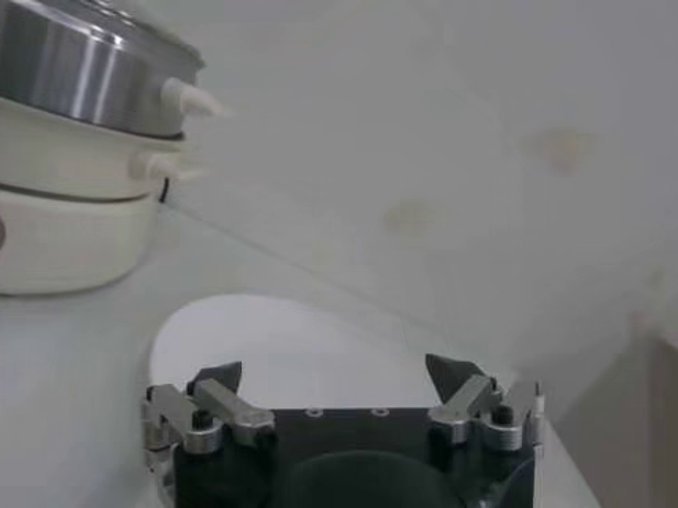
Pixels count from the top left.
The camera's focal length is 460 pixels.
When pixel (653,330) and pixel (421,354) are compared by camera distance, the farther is pixel (653,330).
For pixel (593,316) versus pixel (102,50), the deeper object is pixel (593,316).
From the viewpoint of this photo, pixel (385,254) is 70.7 cm away.
